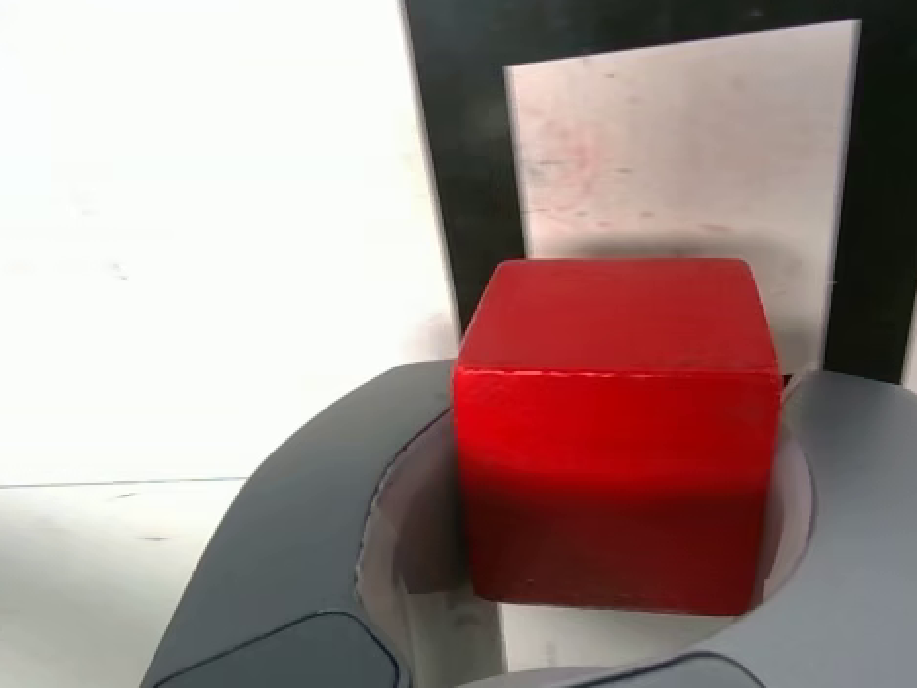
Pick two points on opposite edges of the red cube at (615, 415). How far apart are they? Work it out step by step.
Physical span ~ 5.4 cm
Edge pixels: (606, 606), (623, 261)
Apparent span = sqrt((623 - 606)**2 + (606 - 261)**2) = 345 px
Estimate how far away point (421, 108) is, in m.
0.15
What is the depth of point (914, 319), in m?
0.16
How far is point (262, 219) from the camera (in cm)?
16.5
